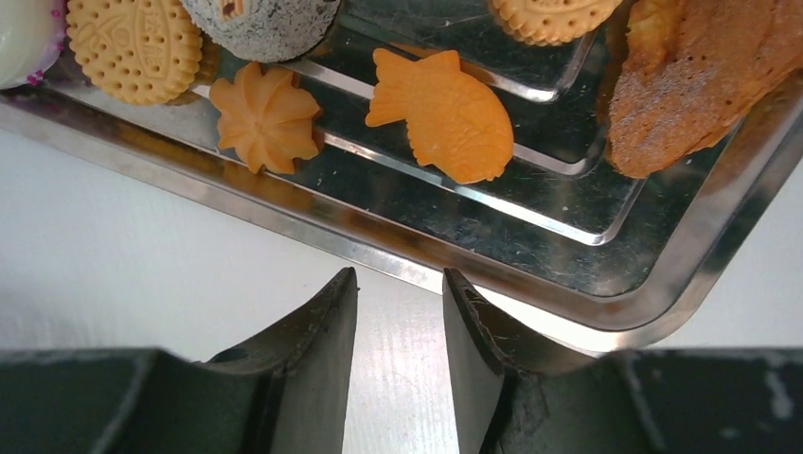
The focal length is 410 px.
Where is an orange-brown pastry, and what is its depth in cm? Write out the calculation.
Pixel: (269, 109)
Edges: (221, 118), (312, 118)
Span in pixels = 312 − 221 = 91 px
True span ≈ 3.5 cm
Depth = focal length × true span ÷ span in pixels = 410 × 3.5 ÷ 91 = 15.8 cm
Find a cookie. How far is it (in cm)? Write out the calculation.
Pixel: (134, 37)
Edges: (74, 52), (201, 52)
Span in pixels = 201 − 74 = 127 px
True span ≈ 4.6 cm
Depth = focal length × true span ÷ span in pixels = 410 × 4.6 ÷ 127 = 14.9 cm
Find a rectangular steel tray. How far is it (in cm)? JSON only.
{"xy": [595, 250], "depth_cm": 17.1}
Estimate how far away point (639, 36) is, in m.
0.138
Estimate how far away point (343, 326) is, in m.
0.110
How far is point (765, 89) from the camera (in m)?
0.136
